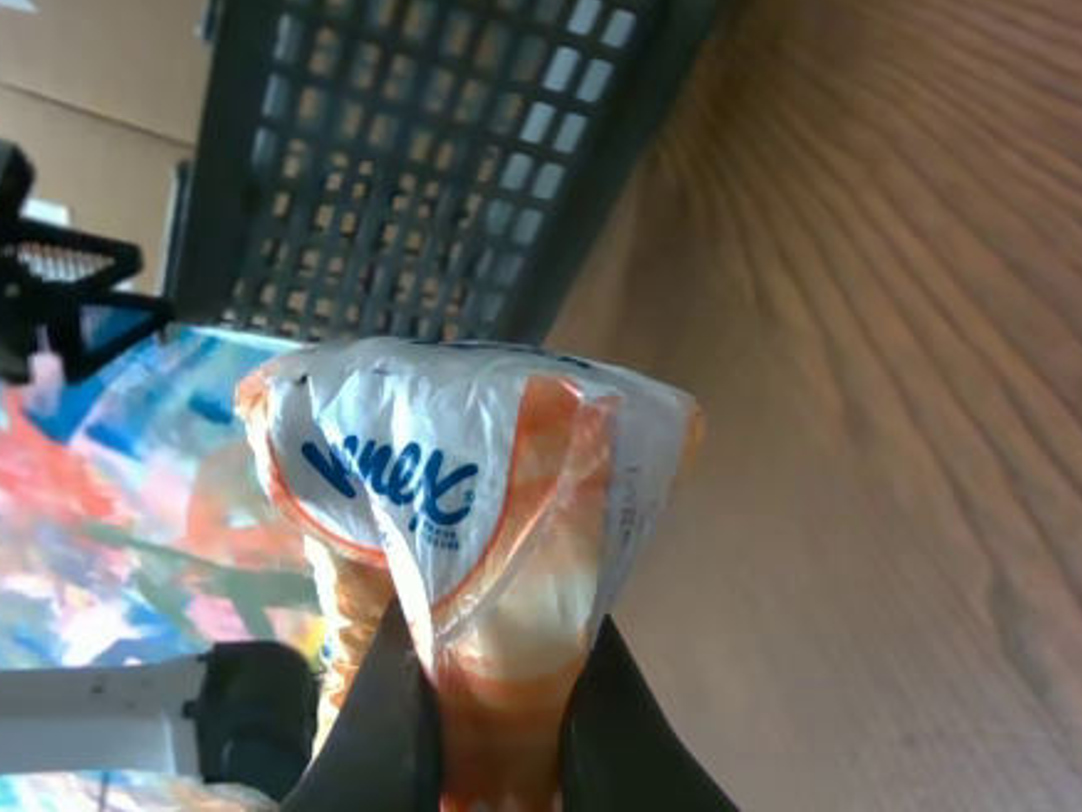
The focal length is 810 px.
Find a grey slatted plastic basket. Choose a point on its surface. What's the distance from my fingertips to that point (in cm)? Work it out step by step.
Where the fingertips would meet: pixel (469, 658), depth ≈ 9.5 cm
Grey slatted plastic basket: pixel (454, 58), depth ≈ 47.6 cm
Forward = object depth - fingertip depth = 47.6 - 9.5 = 38.1 cm
Right of the fingertips ≈ -1.0 cm
Down from the fingertips ≈ -21.6 cm
Distance = √(forward² + right² + down²) = √(38.1² + (-1.0)² + (-21.6)²) = 43.8 cm
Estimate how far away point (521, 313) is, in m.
0.604
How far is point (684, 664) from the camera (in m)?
0.315
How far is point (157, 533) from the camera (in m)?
1.222
